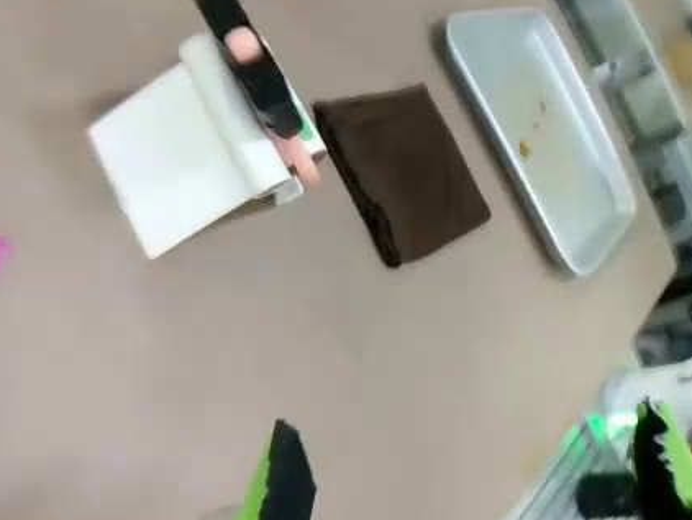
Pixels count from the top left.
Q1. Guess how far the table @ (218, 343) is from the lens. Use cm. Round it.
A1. approximately 40 cm

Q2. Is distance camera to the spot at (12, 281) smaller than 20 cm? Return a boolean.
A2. false

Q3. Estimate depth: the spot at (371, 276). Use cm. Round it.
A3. approximately 50 cm

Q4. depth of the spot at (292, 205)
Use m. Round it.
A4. approximately 0.47 m

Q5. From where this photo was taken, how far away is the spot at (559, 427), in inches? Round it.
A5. approximately 24 in

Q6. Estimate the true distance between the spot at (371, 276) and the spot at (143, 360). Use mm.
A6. approximately 209 mm

